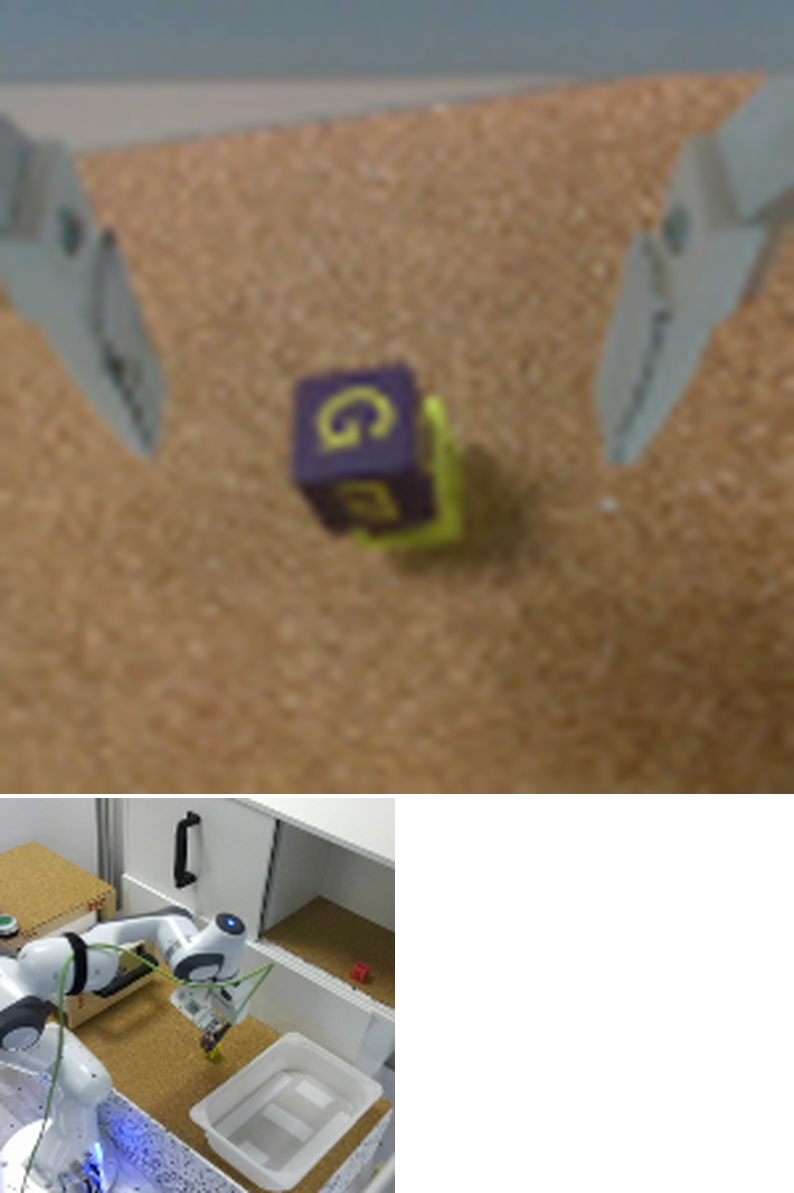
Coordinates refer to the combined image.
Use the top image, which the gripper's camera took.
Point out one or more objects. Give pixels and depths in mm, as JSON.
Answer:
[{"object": "yellow-green block", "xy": [448, 506], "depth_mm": 312}, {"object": "purple block", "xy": [363, 439], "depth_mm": 271}]

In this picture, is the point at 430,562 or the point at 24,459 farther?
the point at 24,459

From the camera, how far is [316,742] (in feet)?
0.977

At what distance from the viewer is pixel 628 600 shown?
0.302 meters

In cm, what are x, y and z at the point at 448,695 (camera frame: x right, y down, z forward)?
(1.3, 8.9, 29.7)

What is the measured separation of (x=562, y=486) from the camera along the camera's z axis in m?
0.328

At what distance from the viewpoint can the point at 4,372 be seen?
41.2 centimetres

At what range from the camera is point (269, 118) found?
0.469 meters

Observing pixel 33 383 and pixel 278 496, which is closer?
pixel 278 496

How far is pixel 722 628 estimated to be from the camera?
0.292 meters

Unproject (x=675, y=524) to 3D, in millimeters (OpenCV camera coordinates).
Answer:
(84, 40, 313)

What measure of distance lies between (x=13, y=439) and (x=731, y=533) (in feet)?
0.879

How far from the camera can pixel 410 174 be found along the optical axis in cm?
42.8

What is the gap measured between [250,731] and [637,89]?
0.303 metres

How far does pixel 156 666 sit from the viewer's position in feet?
1.059

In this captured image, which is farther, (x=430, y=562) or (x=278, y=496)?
(x=278, y=496)

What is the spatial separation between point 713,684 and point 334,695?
11.1 cm

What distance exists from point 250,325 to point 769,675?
22.9cm
